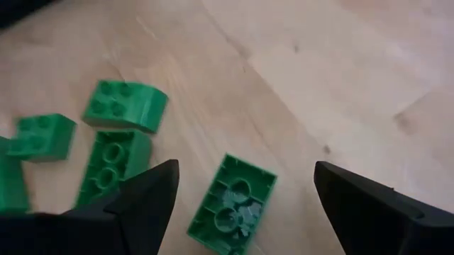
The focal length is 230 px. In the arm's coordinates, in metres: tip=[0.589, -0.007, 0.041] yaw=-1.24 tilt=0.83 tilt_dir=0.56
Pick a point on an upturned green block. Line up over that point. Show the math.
Upturned green block: pixel (233, 204)
Going straight down, the gripper lands at: (257, 178)
Gap right in the picture: about -0.012 m
Gap up in the picture: about -0.015 m
Picture right, in the arm's axes = (cos(yaw), sin(yaw)) = (cos(-1.24), sin(-1.24)) = (0.325, -0.946)
Picture up, in the arm's axes = (-sin(yaw), cos(yaw)) = (0.946, 0.325)
Move = gap right * picture right + gap up * picture up = -0.012 * (0.325, -0.946) + (-0.015) * (0.946, 0.325) = (-0.018, 0.006) m
Goal = tip + move = (0.589, -0.007) + (-0.018, 0.006) = (0.571, -0.001) m
Distance to move = sqrt((-0.018)^2 + 0.006^2) = 0.019 m
Lined up already (within 0.02 m)? 0.019 < 0.02, so yes
